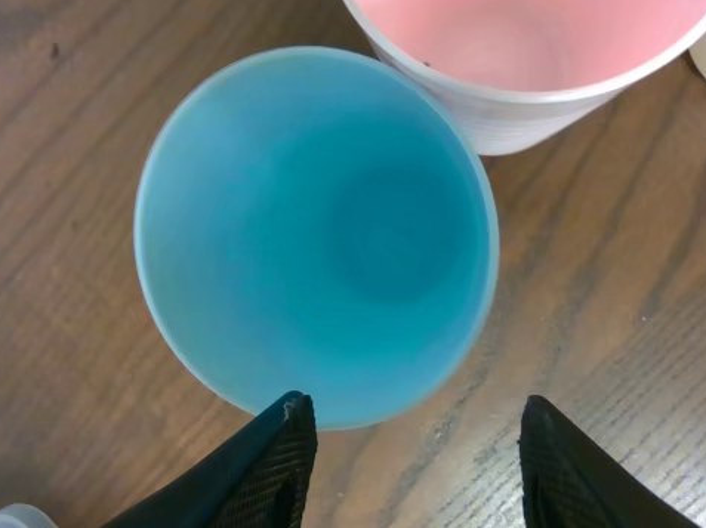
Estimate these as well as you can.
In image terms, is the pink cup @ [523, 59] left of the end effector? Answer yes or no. No
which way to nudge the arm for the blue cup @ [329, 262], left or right Left
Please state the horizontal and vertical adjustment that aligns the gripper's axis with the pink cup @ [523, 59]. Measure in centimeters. 3.8 centimeters right, 6.5 centimeters up
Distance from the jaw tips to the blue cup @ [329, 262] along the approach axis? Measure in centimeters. Approximately 8.0 centimeters
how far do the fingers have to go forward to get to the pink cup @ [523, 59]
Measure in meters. Approximately 0.107 meters
